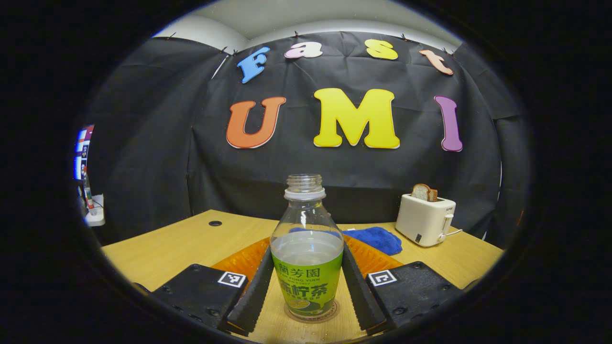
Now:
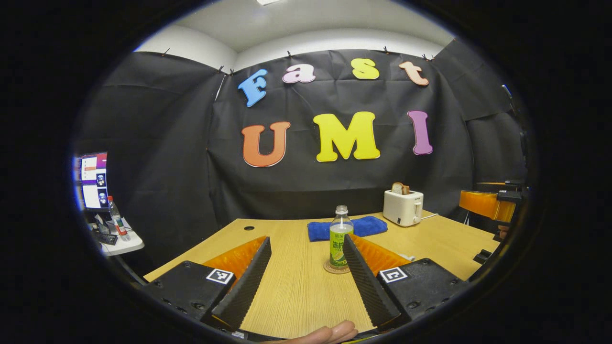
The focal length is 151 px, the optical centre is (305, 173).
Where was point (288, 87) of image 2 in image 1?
[290, 62]
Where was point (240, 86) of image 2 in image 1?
[239, 63]
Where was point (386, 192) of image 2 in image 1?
[404, 196]
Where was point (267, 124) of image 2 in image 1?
[259, 100]
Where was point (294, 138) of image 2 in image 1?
[288, 116]
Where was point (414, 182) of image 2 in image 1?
[439, 187]
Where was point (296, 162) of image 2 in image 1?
[287, 145]
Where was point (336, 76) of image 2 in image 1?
[347, 53]
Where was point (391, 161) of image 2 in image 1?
[413, 155]
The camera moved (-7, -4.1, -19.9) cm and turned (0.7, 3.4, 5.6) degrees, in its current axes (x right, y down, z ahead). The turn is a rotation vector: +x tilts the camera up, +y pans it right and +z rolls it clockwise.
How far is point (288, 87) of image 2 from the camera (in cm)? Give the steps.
Match in image 1: (290, 62)
Lens distortion: too large to triangulate
Estimated depth ≈ 78.5 cm
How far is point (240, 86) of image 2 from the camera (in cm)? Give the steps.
Match in image 1: (239, 63)
Lens distortion: too large to triangulate
Estimated depth ≈ 84.2 cm
